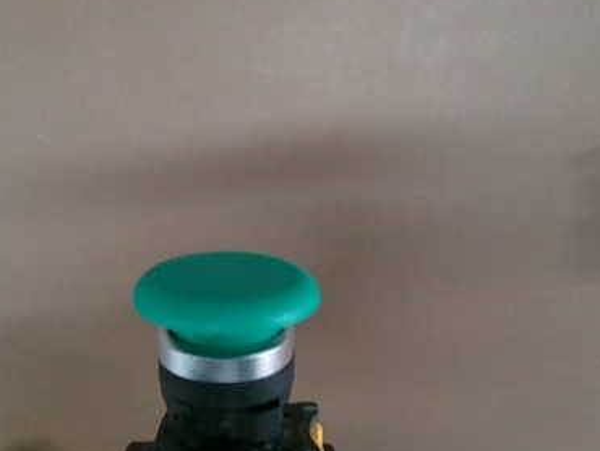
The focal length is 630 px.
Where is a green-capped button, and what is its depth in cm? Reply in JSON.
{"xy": [226, 300], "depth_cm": 12.2}
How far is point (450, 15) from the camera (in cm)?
34.5
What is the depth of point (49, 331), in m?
0.420
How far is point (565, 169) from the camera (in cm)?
35.8
